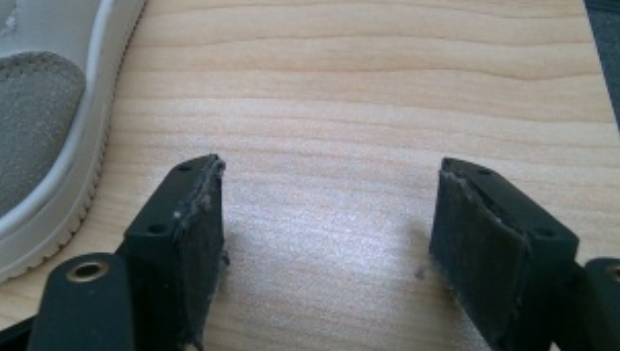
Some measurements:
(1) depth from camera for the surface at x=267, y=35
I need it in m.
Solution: roughly 0.143 m
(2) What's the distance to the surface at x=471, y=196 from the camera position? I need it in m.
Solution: roughly 0.081 m
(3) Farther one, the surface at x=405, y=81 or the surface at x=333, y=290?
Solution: the surface at x=405, y=81
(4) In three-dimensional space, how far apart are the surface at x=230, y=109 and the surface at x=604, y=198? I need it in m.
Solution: roughly 0.104 m
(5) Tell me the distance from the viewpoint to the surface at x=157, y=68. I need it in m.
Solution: roughly 0.135 m
